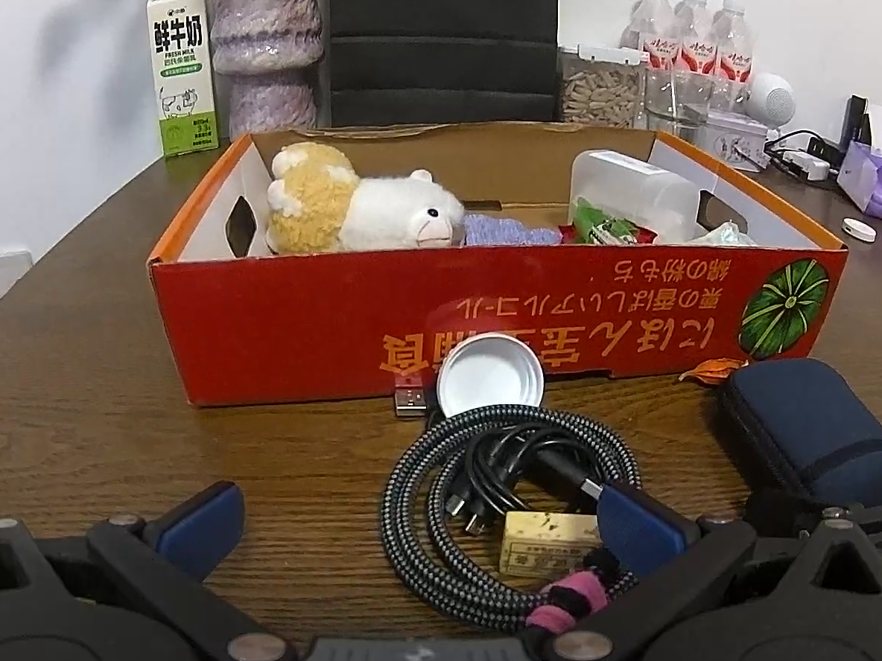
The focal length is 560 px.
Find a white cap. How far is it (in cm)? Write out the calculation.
Location: (490, 383)
Edge pixels: (436, 379), (541, 366)
Size in the image = √((541 - 436)² + (379 - 366)²) = 106 px
Physical size ≈ 4.3 cm
Depth = focal length · physical size / size in the image = 560 · 4.3 / 106 = 22.7 cm
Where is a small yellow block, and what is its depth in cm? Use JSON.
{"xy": [549, 543], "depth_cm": 15.8}
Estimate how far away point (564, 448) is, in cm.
19.4
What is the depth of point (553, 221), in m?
0.411
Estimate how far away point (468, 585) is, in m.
0.160
